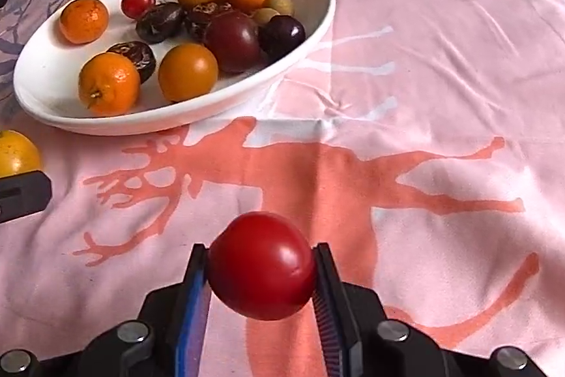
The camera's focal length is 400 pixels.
If crop_x is updated from the yellow fruit seen at (6, 154)'s center x to the orange seen at (107, 83)'s center x, does the crop move toward the left or right? Answer: right
If we want the red tomato seen at (260, 263) and the orange seen at (107, 83) less likely to touch, which way should the red tomato seen at (260, 263) be nudged sideways in the picture, right or left? Answer: right
Which side of the red tomato seen at (260, 263), left or right as the camera sees it, would you poke so that it slides closer to the yellow fruit seen at (6, 154)? Answer: right
